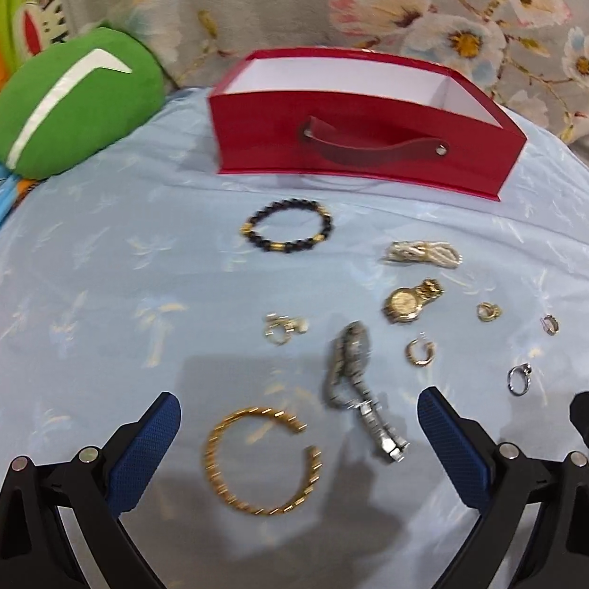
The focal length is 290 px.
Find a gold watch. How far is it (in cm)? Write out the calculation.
Pixel: (405, 303)
Edges: (400, 287), (422, 309)
Size in pixels = √((422 - 400)² + (309 - 287)²) = 31 px
Real size ≈ 2.0 cm
Distance = focal length × real size / size in pixels = 290 × 2.0 / 31 = 18.7 cm
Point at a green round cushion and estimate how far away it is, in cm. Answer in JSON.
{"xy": [93, 101], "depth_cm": 30.4}
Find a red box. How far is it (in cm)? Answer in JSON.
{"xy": [321, 111], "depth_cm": 21.6}
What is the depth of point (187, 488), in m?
0.124
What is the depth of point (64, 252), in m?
0.225
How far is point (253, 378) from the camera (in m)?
0.160
